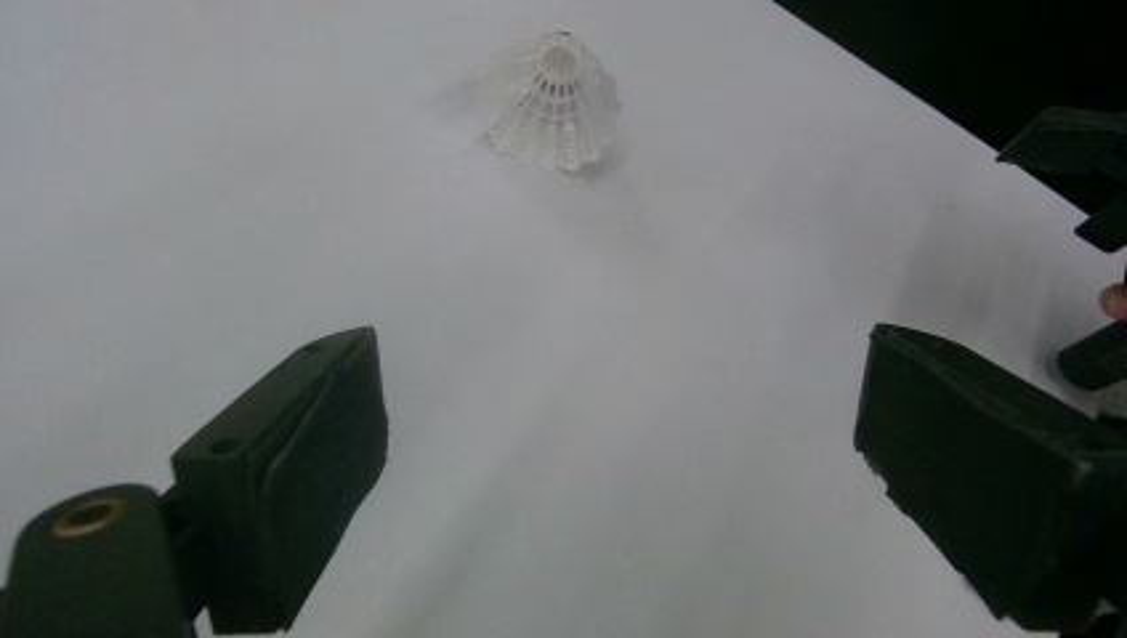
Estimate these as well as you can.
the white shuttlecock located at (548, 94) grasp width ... 2.5 inches
